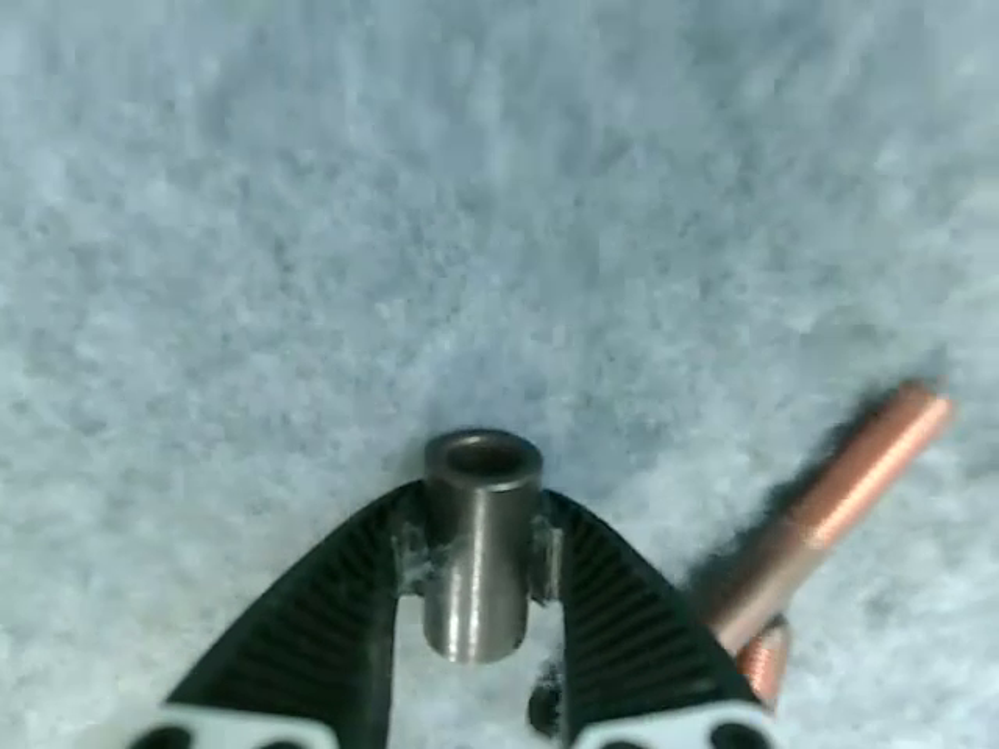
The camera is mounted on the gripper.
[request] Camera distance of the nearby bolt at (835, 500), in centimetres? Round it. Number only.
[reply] 11
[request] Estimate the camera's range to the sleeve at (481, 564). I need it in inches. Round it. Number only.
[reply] 4
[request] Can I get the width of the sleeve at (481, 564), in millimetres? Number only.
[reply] 17
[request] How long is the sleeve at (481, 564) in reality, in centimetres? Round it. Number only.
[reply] 4
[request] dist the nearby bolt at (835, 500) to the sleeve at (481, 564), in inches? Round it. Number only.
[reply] 2
